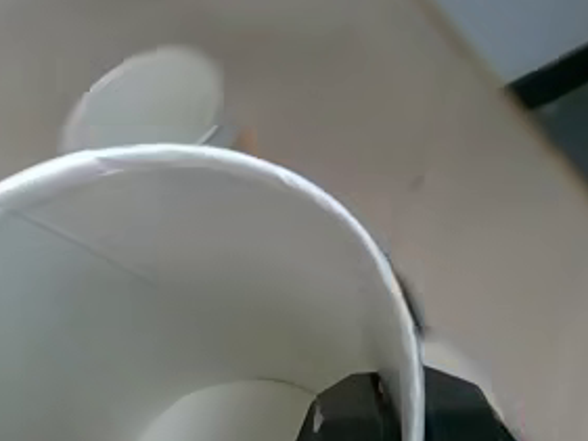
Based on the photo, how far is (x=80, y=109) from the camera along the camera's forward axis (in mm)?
342

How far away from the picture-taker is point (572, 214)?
0.339m

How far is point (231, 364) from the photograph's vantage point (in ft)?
0.442

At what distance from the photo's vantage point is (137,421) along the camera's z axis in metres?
0.137

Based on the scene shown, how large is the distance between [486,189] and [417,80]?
0.235 feet

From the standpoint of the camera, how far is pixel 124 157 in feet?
0.292

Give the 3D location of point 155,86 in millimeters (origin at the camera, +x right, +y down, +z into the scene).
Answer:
(-56, -54, 343)

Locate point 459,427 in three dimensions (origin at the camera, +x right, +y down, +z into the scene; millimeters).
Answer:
(15, 19, 73)

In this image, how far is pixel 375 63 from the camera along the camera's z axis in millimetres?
413

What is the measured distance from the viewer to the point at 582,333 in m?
0.312

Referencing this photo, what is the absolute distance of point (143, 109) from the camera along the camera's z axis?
342mm

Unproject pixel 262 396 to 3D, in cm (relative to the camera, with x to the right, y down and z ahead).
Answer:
(-0.5, 2.9, 13.6)

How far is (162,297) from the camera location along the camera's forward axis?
11.6cm
